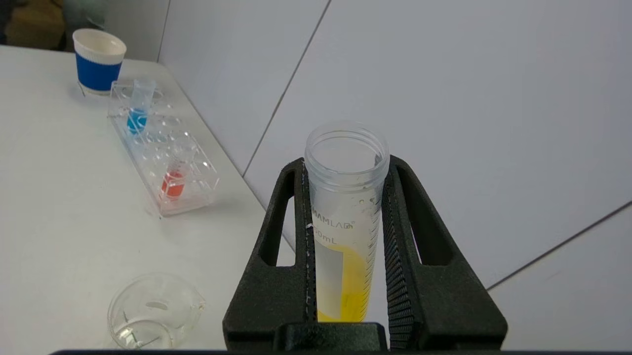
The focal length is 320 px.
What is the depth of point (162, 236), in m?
0.467
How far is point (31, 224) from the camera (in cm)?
39.3
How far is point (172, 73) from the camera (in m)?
0.751
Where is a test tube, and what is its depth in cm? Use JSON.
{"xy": [143, 90], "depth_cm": 53.9}
